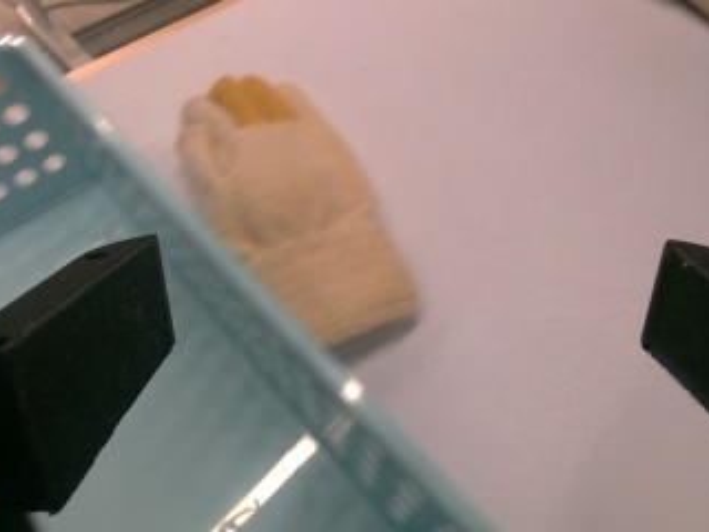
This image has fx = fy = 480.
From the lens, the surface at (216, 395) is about 21 cm away.
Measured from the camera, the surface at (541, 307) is 23 cm away.
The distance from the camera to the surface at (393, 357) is 22 cm.
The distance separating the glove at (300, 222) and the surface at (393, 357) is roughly 8 cm.
